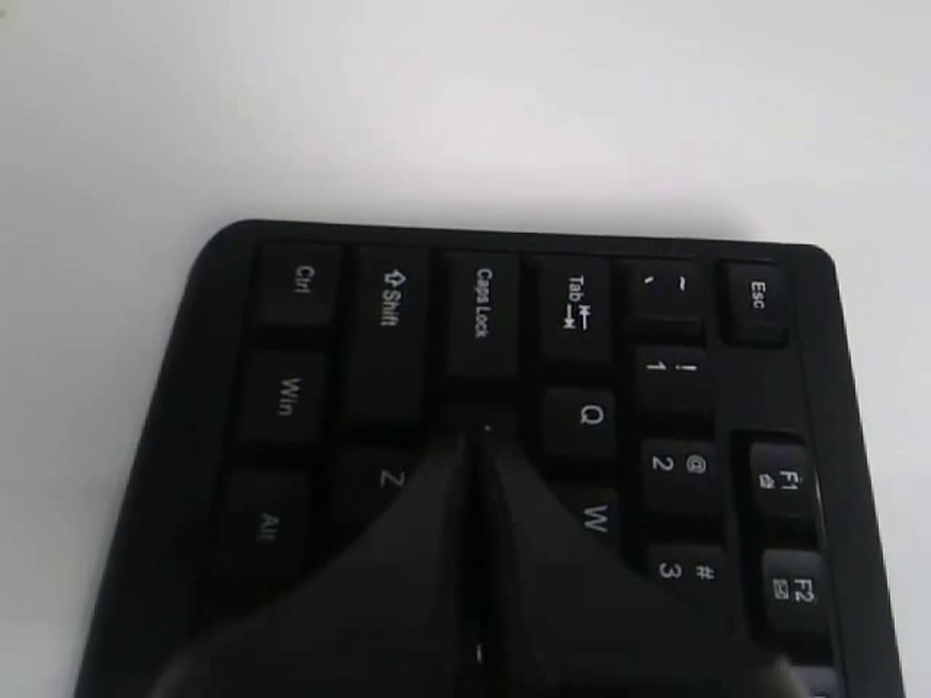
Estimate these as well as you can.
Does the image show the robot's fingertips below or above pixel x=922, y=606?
above

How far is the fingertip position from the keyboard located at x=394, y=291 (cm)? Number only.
5.0

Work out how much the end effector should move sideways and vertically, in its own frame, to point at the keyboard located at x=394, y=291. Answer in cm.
left: 1.5; up: 2.8

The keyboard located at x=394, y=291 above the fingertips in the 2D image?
yes

